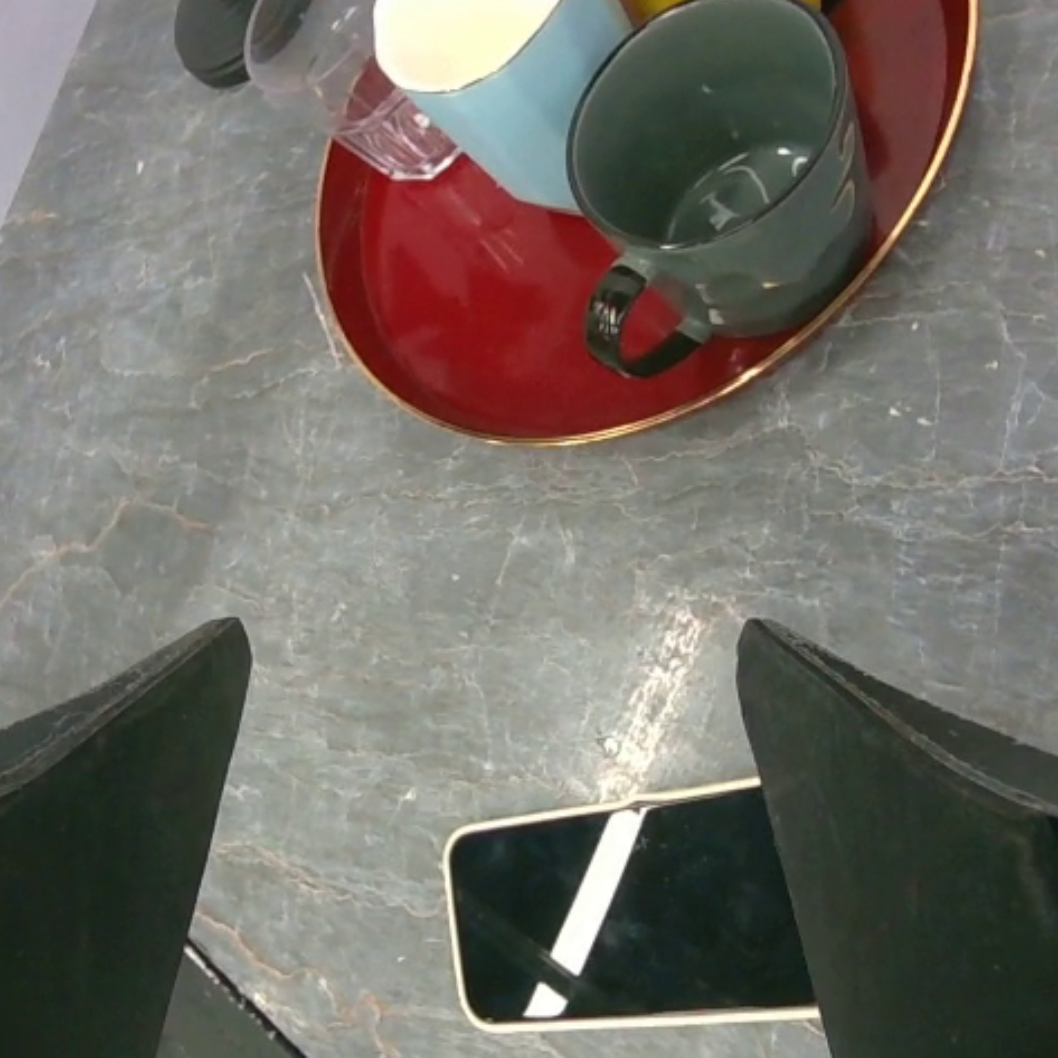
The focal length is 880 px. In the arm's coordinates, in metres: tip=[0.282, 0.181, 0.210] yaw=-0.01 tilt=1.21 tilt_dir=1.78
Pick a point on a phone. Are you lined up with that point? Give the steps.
Phone: pixel (631, 913)
Spot straight below the gripper: (768, 714)
Gap right in the picture ≈ -0.051 m
Gap up in the picture ≈ -0.069 m
Picture right, in the arm's axes = (cos(yaw), sin(yaw)) = (cos(-0.01), sin(-0.01)) = (1.000, -0.010)
Picture up, in the arm's axes = (-sin(yaw), cos(yaw)) = (0.010, 1.000)
Move = gap right · picture right + gap up · picture up = -0.051 · (1.000, -0.010) + (-0.069) · (0.010, 1.000) = (-0.052, -0.068) m
Goal = tip + move = (0.282, 0.181) + (-0.052, -0.068) = (0.230, 0.113) m
Length of the move = √((-0.052)² + (-0.068)²) = 0.086 m
Lined up (within 0.02 m)? 0.086 ≥ 0.02, so no
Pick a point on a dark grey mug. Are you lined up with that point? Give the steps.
Dark grey mug: pixel (716, 150)
Spot straight below the gripper: (768, 714)
Gap right in the picture ≈ 0.009 m (measured in the arm's xy plane; from this camera angle, the point appears left of the landing spot)
Gap up in the picture ≈ 0.210 m
Picture right, in the arm's axes = (cos(yaw), sin(yaw)) = (cos(-0.01), sin(-0.01)) = (1.000, -0.010)
Picture up, in the arm's axes = (-sin(yaw), cos(yaw)) = (0.010, 1.000)
Move = gap right · picture right + gap up · picture up = 0.009 · (1.000, -0.010) + 0.210 · (0.010, 1.000) = (0.011, 0.210) m
Goal = tip + move = (0.282, 0.181) + (0.011, 0.210) = (0.293, 0.391) m
Length of the move = √(0.011² + 0.210²) = 0.210 m
Lined up (within 0.02 m)? 0.210 ≥ 0.02, so no
